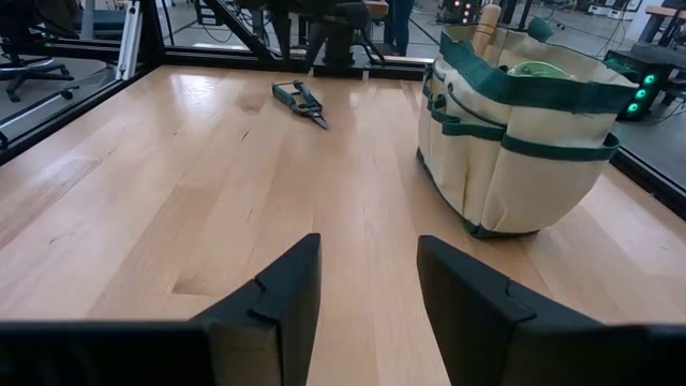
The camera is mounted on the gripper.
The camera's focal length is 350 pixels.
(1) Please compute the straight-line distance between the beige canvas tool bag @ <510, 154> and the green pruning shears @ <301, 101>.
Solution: 377 millimeters.
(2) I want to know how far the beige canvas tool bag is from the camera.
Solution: 250 millimeters.
